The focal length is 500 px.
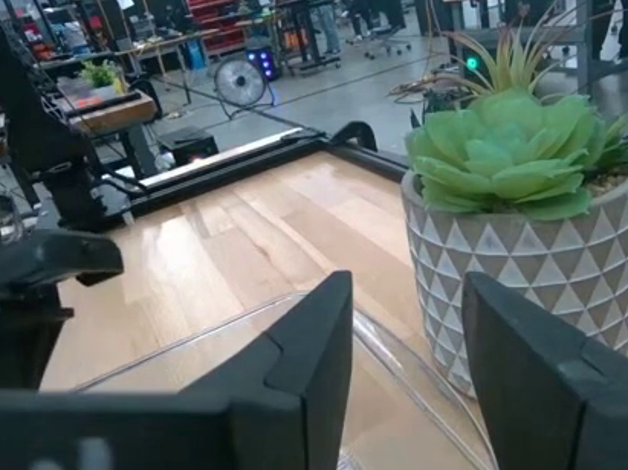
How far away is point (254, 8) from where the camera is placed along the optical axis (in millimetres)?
4180

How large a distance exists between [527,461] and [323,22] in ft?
15.285

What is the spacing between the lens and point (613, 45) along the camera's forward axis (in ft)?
10.352

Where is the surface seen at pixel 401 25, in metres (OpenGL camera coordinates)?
(0.766, 1.837, -4.264)

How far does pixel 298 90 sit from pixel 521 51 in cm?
394.5

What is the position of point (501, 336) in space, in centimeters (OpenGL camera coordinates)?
(3.1, -1.7, -8.1)

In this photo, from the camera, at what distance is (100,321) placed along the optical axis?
1.608 ft

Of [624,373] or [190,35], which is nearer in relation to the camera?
[624,373]

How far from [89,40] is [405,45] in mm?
2446

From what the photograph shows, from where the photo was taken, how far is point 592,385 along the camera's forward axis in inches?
2.31

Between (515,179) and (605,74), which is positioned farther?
(605,74)

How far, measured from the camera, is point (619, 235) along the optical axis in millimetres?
214

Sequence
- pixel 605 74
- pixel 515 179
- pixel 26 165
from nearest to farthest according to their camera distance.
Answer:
1. pixel 515 179
2. pixel 26 165
3. pixel 605 74

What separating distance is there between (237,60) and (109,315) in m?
3.790

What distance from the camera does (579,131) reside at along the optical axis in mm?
207

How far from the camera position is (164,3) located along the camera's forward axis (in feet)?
13.058

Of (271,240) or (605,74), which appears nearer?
(271,240)

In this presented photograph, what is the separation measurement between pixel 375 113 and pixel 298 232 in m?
2.674

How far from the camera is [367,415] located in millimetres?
299

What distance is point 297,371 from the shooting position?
0.065 metres

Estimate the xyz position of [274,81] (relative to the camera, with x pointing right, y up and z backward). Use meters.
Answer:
(-0.340, 1.354, -4.418)

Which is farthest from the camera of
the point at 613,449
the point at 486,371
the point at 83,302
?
the point at 83,302

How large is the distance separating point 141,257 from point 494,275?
0.471 meters
